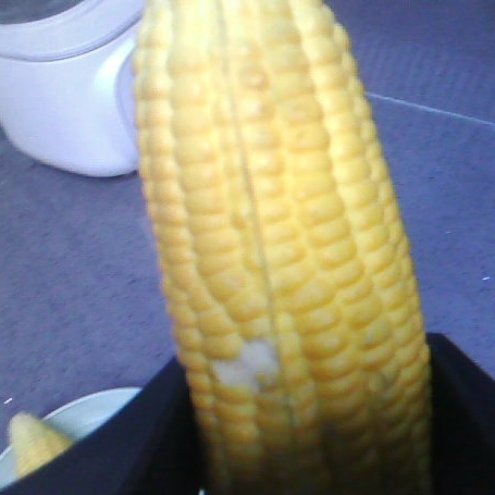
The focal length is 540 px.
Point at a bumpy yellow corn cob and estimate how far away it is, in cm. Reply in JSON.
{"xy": [289, 287], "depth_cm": 8.7}
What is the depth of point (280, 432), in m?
0.091
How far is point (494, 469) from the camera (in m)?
0.076
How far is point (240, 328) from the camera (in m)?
0.089
